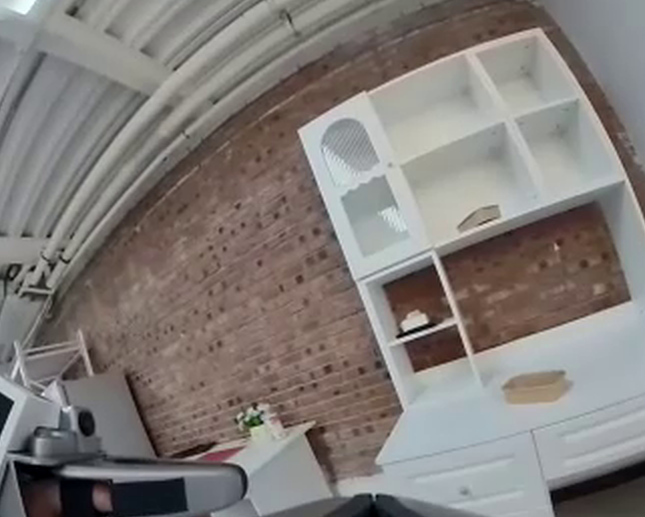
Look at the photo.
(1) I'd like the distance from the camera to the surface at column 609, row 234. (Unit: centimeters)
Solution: about 96.9 centimeters
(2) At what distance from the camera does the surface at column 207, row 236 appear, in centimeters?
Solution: about 188.5 centimeters
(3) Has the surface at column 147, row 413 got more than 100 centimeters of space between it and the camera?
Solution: yes
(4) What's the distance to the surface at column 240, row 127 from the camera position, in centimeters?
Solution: about 187.5 centimeters
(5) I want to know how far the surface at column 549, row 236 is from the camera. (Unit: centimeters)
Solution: about 108.3 centimeters
